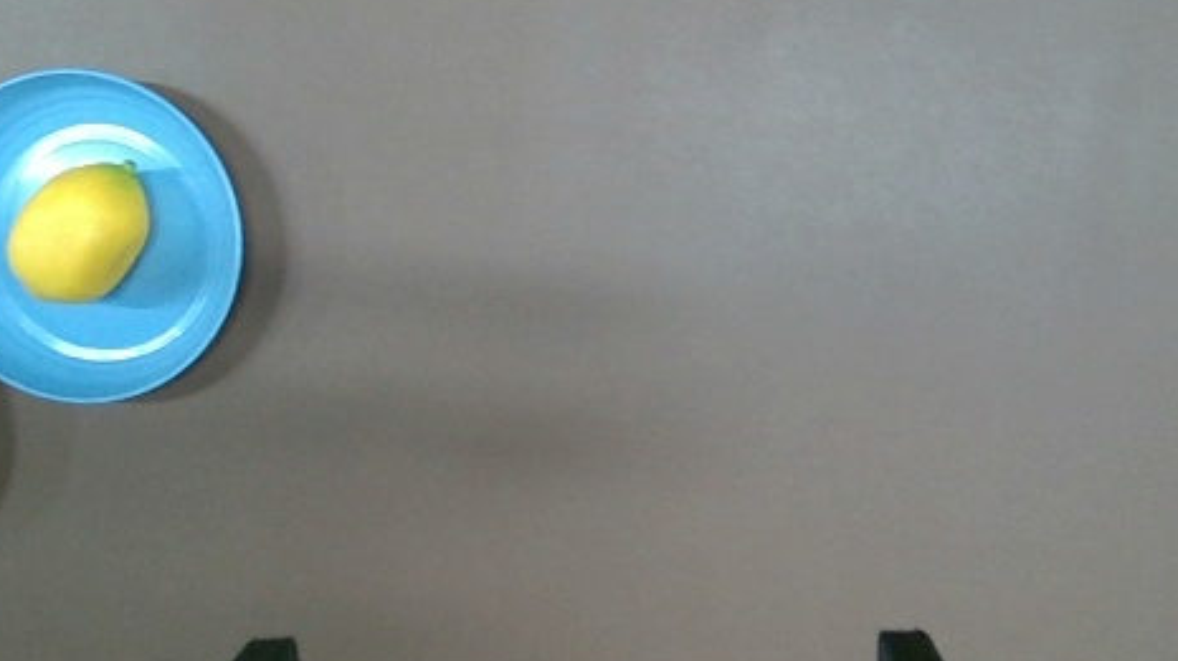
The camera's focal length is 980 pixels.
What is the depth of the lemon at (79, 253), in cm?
55.6
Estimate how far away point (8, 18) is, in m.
0.588
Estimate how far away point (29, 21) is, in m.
0.588
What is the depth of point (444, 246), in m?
0.592
